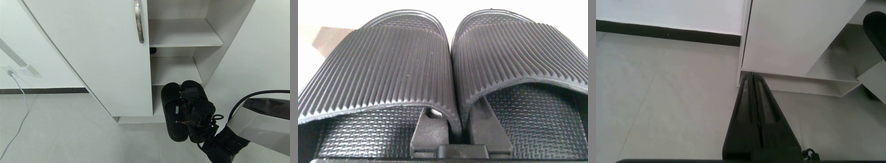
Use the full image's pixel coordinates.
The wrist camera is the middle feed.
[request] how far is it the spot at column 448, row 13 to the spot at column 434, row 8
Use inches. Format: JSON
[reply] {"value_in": 1.0}
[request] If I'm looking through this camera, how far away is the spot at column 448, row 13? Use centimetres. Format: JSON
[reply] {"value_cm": 21.9}
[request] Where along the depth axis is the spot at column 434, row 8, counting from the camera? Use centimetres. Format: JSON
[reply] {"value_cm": 22.5}
